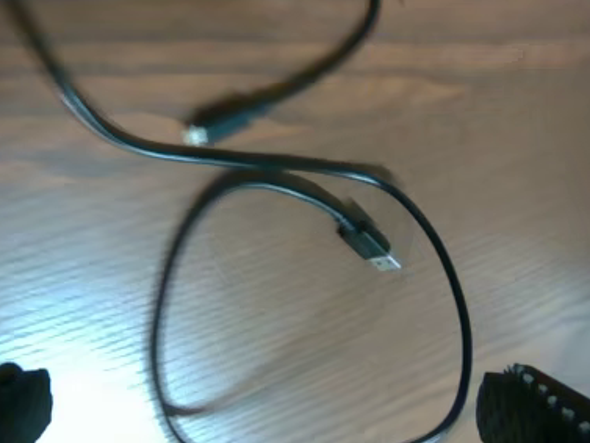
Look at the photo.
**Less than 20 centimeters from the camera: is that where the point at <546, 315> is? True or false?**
False

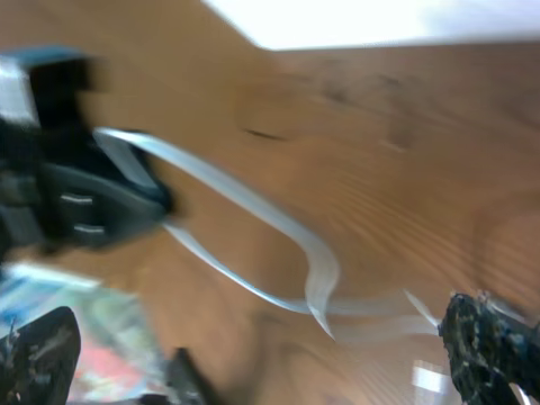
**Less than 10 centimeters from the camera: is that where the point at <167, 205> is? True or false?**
False

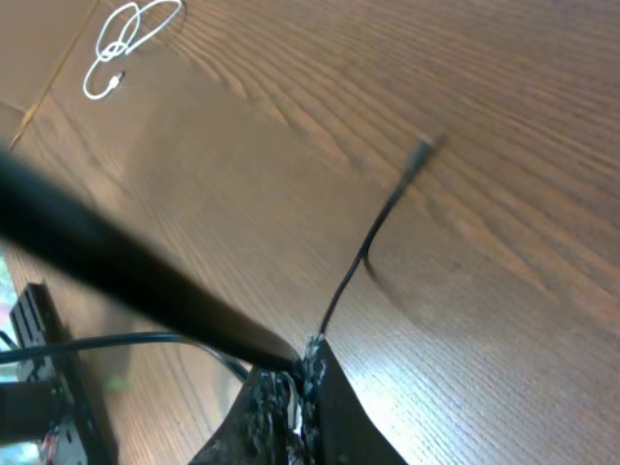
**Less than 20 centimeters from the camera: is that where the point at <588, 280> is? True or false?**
False

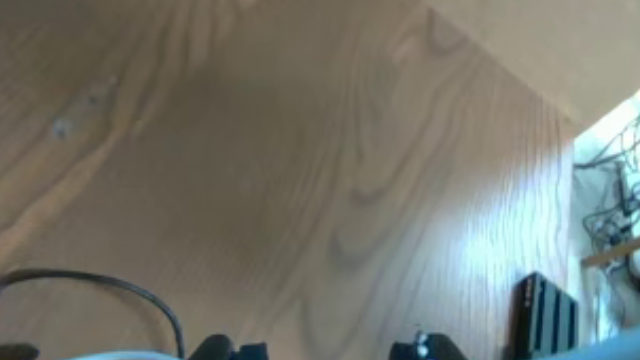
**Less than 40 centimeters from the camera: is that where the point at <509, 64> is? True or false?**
False

